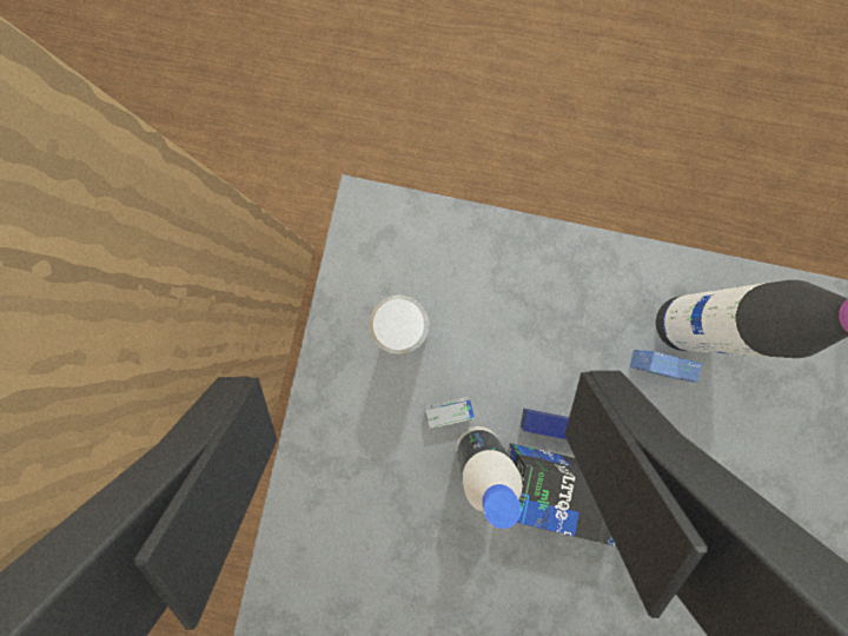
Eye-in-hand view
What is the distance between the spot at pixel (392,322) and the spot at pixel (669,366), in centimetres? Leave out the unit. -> 32
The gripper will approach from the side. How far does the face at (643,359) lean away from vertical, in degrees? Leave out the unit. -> 0
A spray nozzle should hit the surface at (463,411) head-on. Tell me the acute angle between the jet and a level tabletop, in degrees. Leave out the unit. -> 90
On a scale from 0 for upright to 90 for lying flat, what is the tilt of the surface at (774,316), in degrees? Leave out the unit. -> 28
